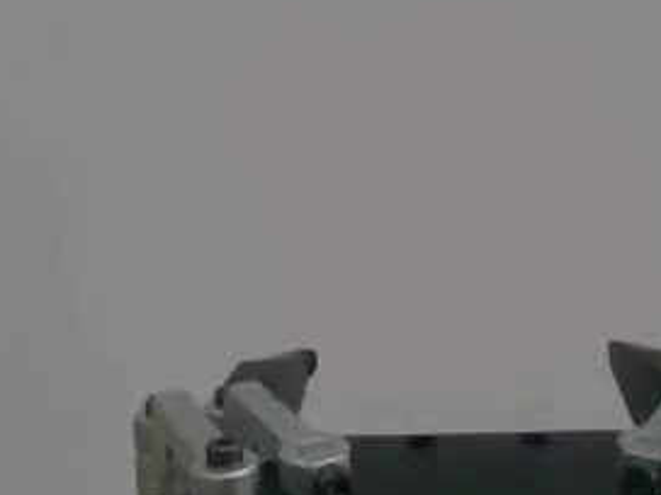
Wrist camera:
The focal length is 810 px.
**Question:** Quick one: depth of point [207, 226]? Roughly is fine.
**Answer:** Maybe 52 cm.

**Question:** What's the range from the camera to point [20, 78]? Roughly is fine.
**Answer:** Depth: 57 cm.

**Question:** Estimate the camera's range to point [499, 105]. Roughly is fine.
**Answer:** The camera is 48 cm from point [499, 105].

**Question:** Out of point [606, 243] and point [307, 1], which one is the farther away?
**Answer:** Looks like point [307, 1].

**Question:** Need depth of point [506, 192] from the camera. Roughly is fine.
**Answer:** 47 cm or so.

